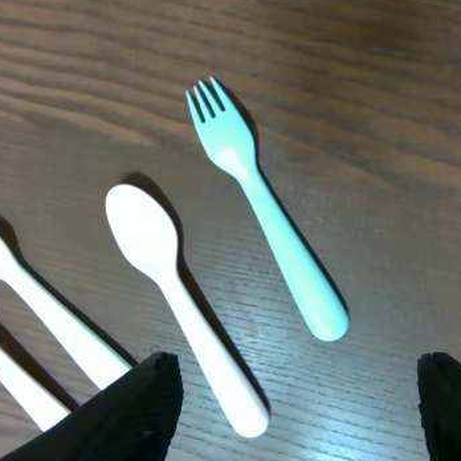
For the fingertips to be even with the teal fork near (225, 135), the arm must advance 16 centimeters.
Centering the tool tip on the white spoon calls for a sideways translation of 8 centimeters left.
The camera sees the white spoon at a depth of 24 centimeters.
To aim the arm at the teal fork, jog it 4 centimeters left and 1 centimeter up.
